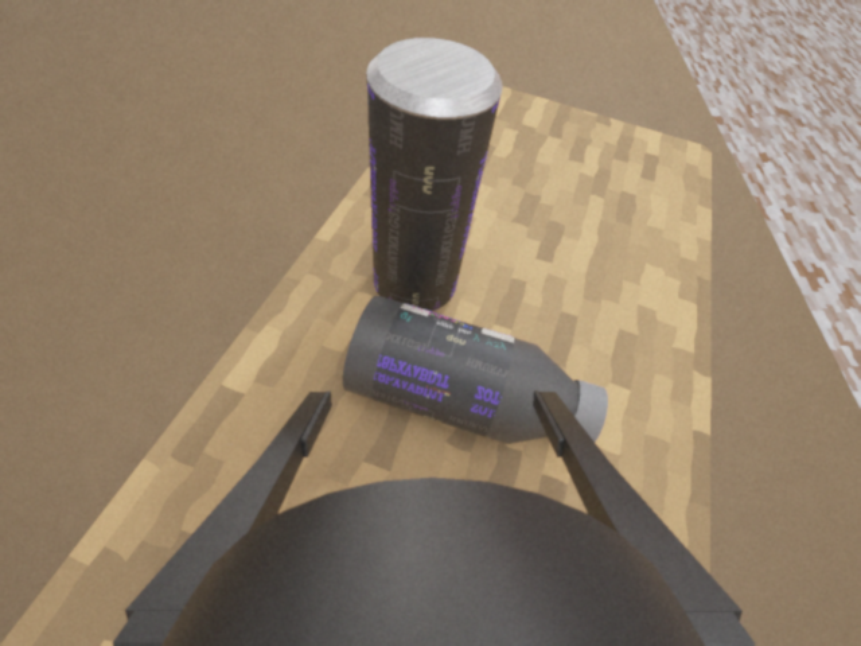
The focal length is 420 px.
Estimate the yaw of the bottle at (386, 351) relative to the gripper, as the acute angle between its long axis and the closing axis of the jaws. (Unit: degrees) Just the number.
17
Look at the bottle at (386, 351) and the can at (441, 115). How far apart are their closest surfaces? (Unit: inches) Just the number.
0.5
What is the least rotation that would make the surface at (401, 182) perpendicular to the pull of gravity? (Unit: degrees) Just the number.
90
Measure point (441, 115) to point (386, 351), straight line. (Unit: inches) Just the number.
3.9
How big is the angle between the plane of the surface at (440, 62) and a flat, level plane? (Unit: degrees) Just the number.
0
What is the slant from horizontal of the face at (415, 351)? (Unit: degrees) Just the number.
20
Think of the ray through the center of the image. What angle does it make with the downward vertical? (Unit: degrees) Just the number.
33
